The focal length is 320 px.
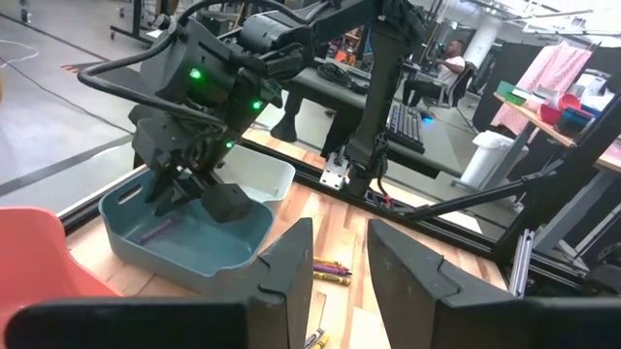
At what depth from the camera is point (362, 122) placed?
0.632 metres

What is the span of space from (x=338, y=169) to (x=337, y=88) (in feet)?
1.098

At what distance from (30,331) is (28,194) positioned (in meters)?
1.982

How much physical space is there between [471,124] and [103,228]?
4998mm

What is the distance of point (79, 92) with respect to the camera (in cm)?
248.2

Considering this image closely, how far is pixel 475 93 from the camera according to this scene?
177.64 inches

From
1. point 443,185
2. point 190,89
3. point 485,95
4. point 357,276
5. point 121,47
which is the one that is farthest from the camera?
point 485,95

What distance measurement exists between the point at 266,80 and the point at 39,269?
0.302m

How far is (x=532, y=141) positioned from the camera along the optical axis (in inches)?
125.51

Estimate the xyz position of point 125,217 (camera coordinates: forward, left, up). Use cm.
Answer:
(43.5, 26.2, -5.6)

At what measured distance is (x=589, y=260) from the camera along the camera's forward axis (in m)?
2.568

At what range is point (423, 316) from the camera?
65 mm

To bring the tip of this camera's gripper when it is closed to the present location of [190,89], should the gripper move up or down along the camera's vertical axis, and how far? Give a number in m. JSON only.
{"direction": "up", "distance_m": 0.102}

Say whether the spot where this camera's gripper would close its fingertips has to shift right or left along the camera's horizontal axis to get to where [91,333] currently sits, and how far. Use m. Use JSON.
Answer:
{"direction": "left", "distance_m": 0.036}

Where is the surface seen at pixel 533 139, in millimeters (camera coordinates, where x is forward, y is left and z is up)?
(3199, -2260, 394)

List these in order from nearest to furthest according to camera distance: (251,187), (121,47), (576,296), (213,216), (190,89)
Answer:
(190,89), (213,216), (251,187), (576,296), (121,47)

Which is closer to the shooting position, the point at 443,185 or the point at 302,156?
the point at 302,156

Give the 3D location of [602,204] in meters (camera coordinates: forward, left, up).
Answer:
(2.169, -2.015, -0.186)

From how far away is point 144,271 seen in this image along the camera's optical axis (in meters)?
0.407

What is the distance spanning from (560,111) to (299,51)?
8.498ft

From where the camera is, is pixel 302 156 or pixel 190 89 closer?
pixel 190 89

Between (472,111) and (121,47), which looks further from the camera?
(472,111)

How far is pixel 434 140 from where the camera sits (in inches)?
46.17

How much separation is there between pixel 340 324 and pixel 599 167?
91.95 inches

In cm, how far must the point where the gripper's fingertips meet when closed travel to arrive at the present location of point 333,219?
54.5

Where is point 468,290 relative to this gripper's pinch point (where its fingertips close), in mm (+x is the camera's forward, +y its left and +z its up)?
(-49, -20, -3)

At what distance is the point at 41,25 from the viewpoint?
3320 millimetres
